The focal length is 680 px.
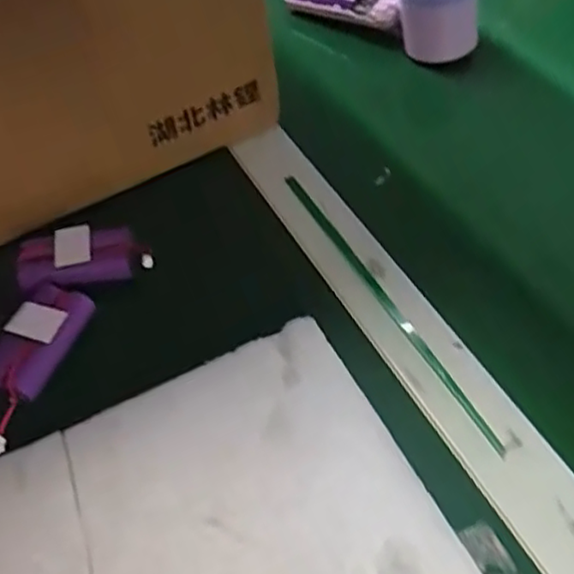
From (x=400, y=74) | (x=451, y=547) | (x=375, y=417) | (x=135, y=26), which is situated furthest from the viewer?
(x=400, y=74)

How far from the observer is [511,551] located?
0.977ft

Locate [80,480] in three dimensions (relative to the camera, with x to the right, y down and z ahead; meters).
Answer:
(-0.096, 0.090, 0.315)

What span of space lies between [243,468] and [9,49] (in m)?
0.29

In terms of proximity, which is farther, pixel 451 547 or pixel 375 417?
pixel 375 417

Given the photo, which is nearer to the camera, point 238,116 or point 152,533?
point 152,533

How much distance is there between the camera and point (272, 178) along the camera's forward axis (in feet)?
1.49

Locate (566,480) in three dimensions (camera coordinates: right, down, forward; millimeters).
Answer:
(127, 88, 309)

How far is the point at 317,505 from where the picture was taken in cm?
30.1

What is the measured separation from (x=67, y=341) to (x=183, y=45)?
25.9 cm

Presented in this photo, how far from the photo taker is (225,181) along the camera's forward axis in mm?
467

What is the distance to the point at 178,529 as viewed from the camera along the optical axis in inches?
11.85

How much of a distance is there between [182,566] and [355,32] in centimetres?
40.2

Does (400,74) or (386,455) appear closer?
(386,455)

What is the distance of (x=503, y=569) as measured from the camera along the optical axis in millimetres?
292

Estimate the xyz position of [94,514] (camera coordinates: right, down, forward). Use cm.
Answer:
(-8.7, 10.2, 30.5)

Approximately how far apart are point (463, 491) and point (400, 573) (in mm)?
52

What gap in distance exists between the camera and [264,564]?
29.0 centimetres

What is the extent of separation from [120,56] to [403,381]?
308mm

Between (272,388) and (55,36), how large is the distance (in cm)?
25.9

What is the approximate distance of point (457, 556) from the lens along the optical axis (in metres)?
0.28

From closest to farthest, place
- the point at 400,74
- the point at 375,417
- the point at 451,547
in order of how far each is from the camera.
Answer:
1. the point at 451,547
2. the point at 375,417
3. the point at 400,74

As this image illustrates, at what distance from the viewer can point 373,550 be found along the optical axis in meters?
0.29
